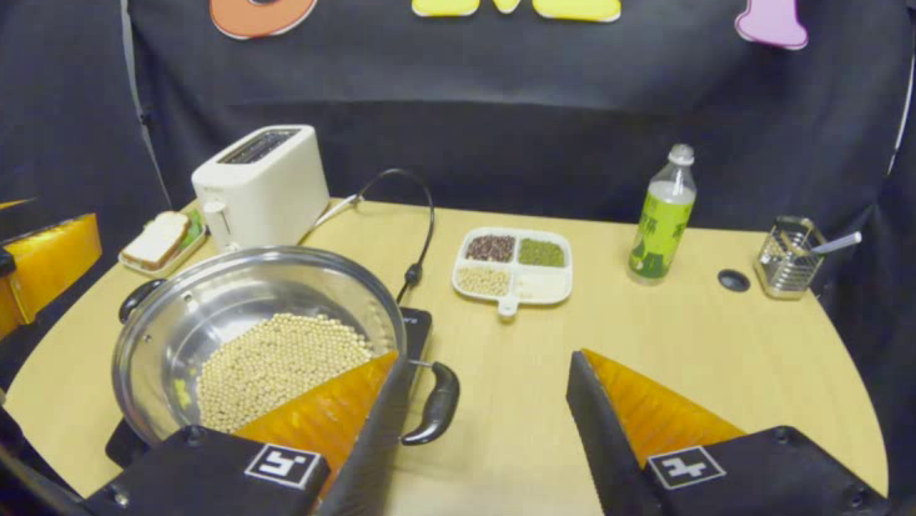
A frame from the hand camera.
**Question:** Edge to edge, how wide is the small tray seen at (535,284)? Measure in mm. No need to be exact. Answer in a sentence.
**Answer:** In reality, the small tray seen at (535,284) is 161 mm wide.

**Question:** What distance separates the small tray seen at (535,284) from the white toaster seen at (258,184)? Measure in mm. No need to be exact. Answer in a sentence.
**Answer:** As the crow flies, the small tray seen at (535,284) to the white toaster seen at (258,184) is 389 mm.

